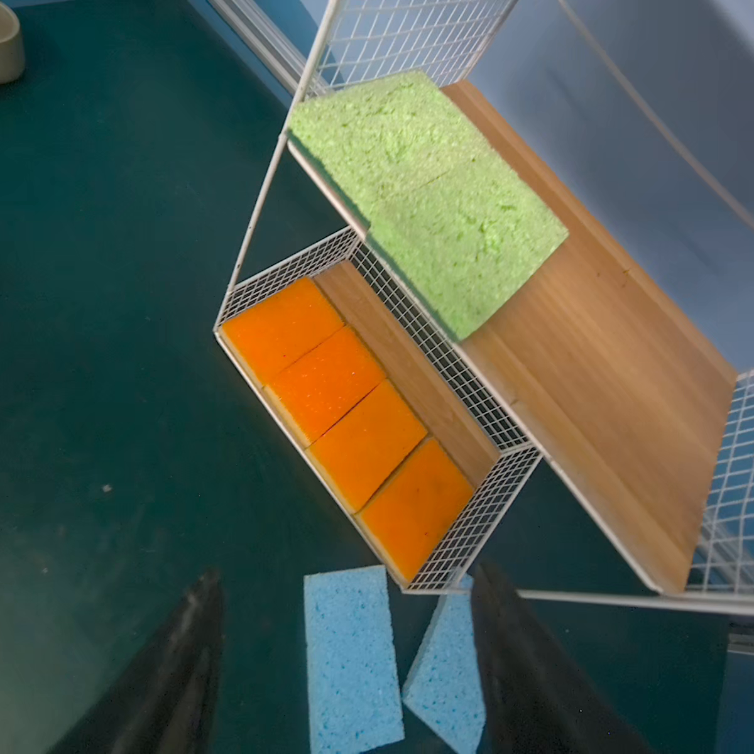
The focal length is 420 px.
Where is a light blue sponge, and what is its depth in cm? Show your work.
Location: (350, 639)
Endpoints: (306, 665), (395, 657)
Apparent size = √((395 − 306)² + (665 − 657)²) = 89 px
Actual size ≈ 7.8 cm
Depth = focal length × actual size / apparent size = 420 × 7.8 / 89 = 36.8 cm
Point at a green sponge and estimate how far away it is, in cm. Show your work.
Location: (464, 229)
Endpoints: (342, 90), (516, 290)
Apparent size = √((516 − 342)² + (290 − 90)²) = 265 px
Actual size ≈ 13.7 cm
Depth = focal length × actual size / apparent size = 420 × 13.7 / 265 = 21.7 cm
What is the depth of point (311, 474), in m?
0.417
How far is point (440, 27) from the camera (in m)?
0.259
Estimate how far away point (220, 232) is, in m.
0.487
